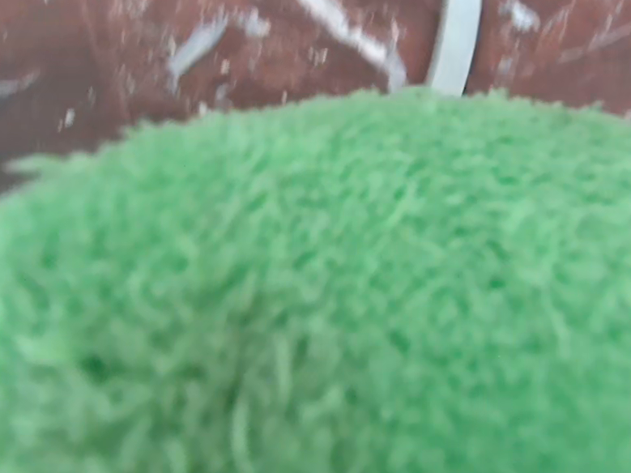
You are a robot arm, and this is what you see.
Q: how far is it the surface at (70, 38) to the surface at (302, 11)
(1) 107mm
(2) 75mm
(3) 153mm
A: 1
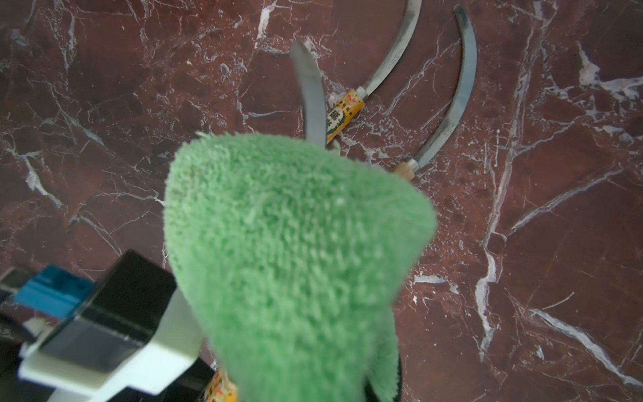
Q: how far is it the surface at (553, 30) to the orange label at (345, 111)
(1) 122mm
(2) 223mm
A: 2
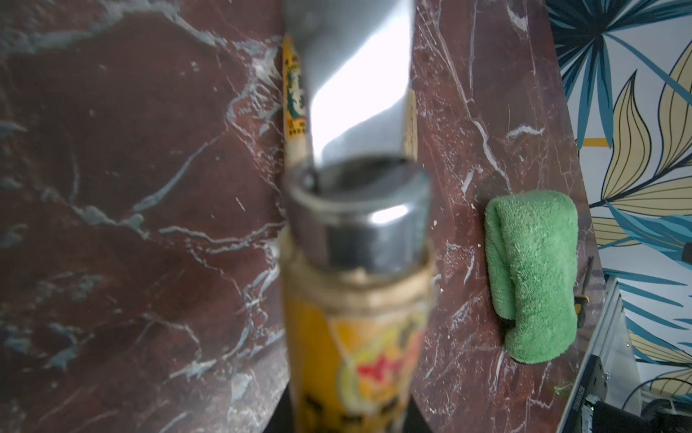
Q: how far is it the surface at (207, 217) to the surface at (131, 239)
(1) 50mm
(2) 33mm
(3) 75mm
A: 2
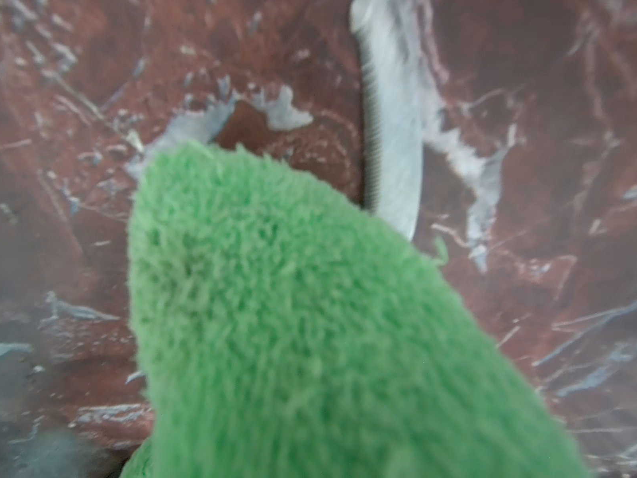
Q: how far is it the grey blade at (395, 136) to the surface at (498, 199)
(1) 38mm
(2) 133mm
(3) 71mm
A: 1
